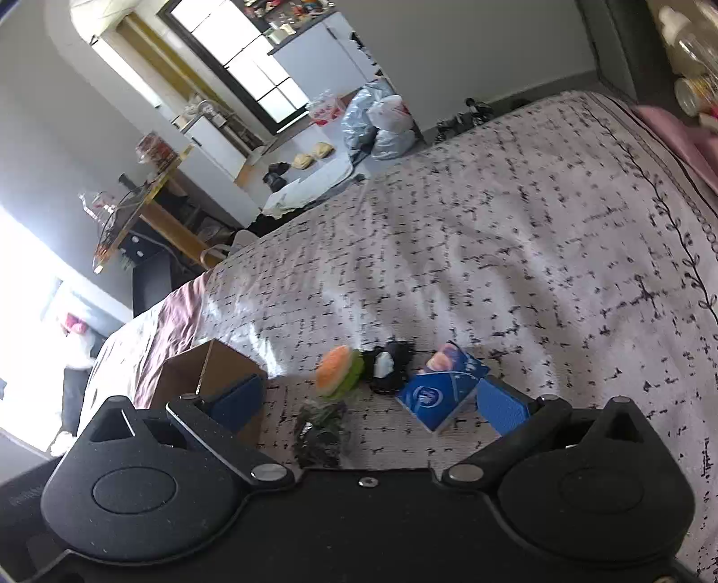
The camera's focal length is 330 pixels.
what is distance of the box at (210, 372) to the camera
A rough figure will do. Tell me briefly. -> Depth: 34 cm.
Roughly how far is the green bag at (320, 429) from the tissue pack at (442, 390) in the actual scene? A rough figure will do. Tell me briefly. -> Best guess: 12 cm.
Distance of the burger toy at (338, 372) from the lens? A rough figure will do. Tell me briefly. -> About 32 cm from the camera.
Which is farther from the spot the photo was taken from, the green bag at (320, 429) or the spot at pixel (366, 268)? Tell me briefly. -> It would be the spot at pixel (366, 268).
Tell me if the tissue pack at (442, 390) is beyond 60 cm from the camera. Answer yes or no. -> no
